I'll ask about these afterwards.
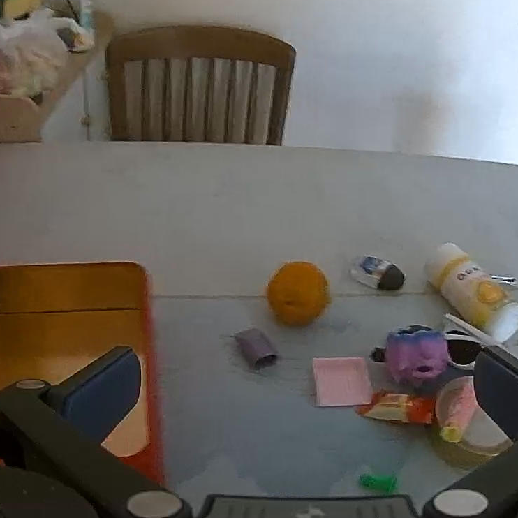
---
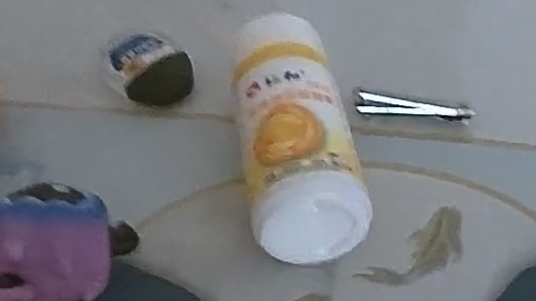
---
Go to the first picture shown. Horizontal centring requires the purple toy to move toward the left.
